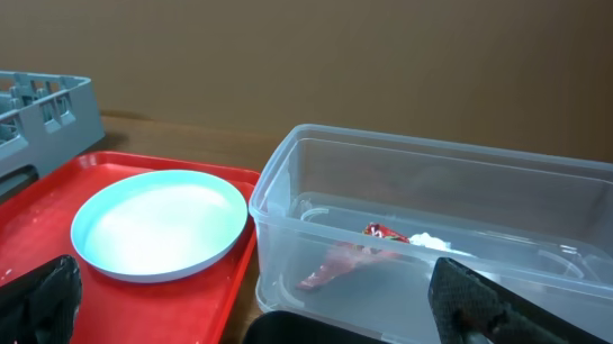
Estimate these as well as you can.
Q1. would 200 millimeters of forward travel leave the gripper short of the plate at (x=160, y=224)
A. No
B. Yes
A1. B

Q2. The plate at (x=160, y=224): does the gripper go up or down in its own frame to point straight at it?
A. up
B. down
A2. B

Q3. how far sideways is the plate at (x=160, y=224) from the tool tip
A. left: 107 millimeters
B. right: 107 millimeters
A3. A

